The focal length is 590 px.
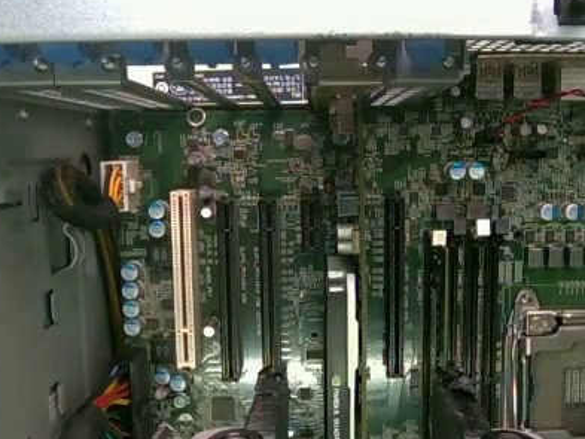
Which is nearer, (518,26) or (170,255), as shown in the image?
(518,26)

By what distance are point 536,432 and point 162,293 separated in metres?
0.203

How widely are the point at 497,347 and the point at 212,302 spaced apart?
0.479 ft

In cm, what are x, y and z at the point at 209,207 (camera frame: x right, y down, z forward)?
(-3.9, -0.6, 28.3)

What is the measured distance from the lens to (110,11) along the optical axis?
5.36 inches

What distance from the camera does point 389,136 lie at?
28.4 centimetres

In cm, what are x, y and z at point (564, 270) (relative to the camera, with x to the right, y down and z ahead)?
(13.8, 2.6, 28.7)

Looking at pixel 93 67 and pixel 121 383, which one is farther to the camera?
pixel 121 383

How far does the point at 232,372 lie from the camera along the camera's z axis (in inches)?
11.78

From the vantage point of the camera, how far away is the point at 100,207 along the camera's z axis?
24.4cm

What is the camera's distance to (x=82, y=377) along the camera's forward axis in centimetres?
26.9

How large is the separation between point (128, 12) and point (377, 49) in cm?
7.4

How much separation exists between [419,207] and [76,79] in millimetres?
171

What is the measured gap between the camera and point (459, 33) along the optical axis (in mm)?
134

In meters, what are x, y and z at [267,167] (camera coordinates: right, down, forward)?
(-0.012, -0.026, 0.289)

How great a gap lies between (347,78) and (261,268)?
5.47 inches

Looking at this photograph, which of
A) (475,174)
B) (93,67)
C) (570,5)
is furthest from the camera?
(475,174)

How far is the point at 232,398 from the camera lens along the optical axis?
11.84 inches

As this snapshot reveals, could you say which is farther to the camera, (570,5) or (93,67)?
(93,67)

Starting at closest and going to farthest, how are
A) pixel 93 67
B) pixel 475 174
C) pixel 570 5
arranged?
pixel 570 5
pixel 93 67
pixel 475 174

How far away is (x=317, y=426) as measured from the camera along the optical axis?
302 millimetres

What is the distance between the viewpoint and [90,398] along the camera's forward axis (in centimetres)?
25.9

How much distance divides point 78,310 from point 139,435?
0.068 m
